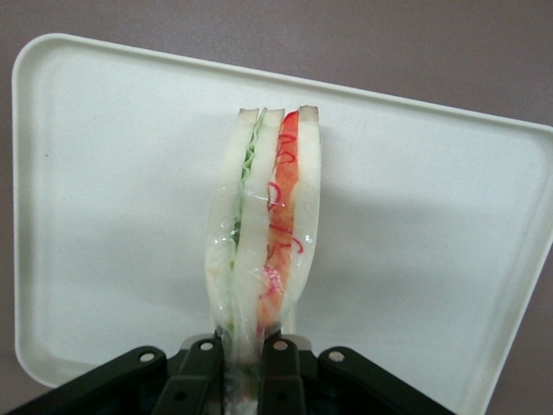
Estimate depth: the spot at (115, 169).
The range from the camera to the spot at (115, 169) is 24.0 centimetres.
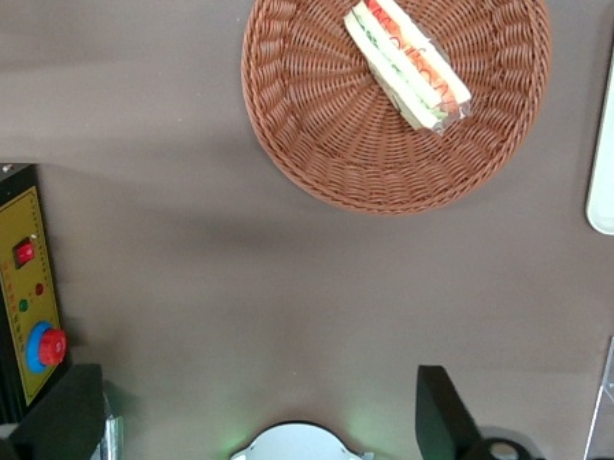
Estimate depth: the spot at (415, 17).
The range from the camera to the spot at (415, 17) is 51.3 centimetres.
